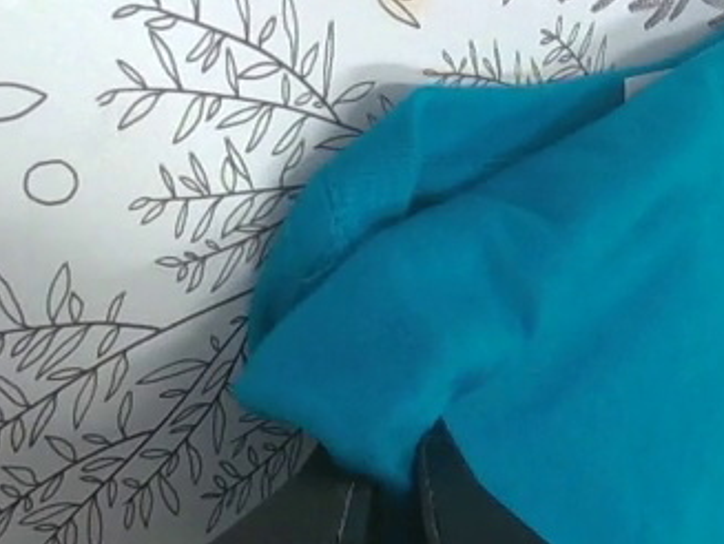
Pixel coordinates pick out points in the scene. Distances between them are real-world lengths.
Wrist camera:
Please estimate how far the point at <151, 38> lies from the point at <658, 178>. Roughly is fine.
10 cm.

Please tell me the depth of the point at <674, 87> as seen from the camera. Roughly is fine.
17 cm.

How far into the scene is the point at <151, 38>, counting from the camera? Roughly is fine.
11 cm.

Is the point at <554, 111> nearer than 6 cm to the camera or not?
No.

